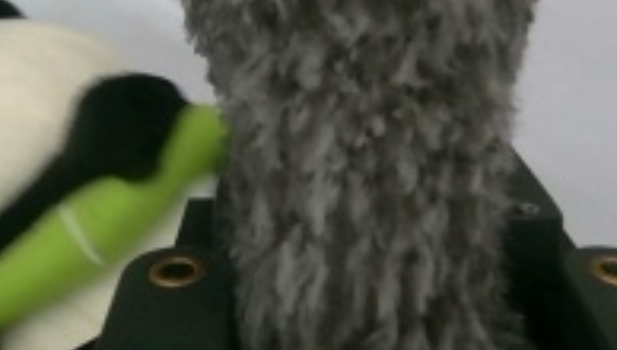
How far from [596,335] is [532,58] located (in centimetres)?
22.6

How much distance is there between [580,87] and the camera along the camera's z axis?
26.7 centimetres

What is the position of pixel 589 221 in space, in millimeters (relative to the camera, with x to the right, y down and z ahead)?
(100, 16, 250)

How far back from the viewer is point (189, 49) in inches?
12.32

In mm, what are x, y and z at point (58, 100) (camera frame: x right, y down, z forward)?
(-75, -23, 205)

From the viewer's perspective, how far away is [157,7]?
0.33 meters

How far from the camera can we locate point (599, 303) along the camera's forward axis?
2.79 inches

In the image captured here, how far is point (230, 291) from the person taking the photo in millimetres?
74

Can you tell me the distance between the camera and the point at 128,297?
7.2cm

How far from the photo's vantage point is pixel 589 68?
10.58 inches

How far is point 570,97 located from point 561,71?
12 millimetres

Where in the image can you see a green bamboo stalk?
(23, 256)

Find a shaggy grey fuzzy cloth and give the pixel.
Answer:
[360,58]

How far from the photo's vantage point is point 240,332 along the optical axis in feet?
0.23
